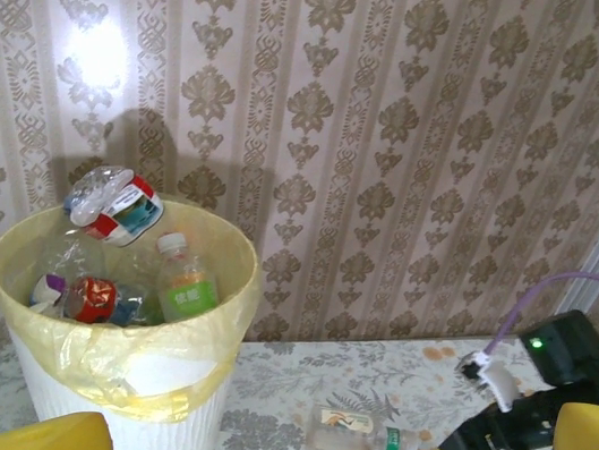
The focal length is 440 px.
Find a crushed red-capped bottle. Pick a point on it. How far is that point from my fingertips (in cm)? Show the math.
Where the fingertips would meet: at (329, 429), depth ≈ 9.4 cm
Crushed red-capped bottle: at (111, 202), depth ≈ 46.9 cm
Forward = object depth - fingertip depth = 46.9 - 9.4 = 37.5 cm
Right of the fingertips ≈ -22.5 cm
Down from the fingertips ≈ -10.5 cm
Straight-line distance = √(forward² + right² + down²) = √(37.5² + (-22.5)² + (-10.5)²) = 45.0 cm
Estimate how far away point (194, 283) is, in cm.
50.2
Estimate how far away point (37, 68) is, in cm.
51.4
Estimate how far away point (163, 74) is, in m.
0.553
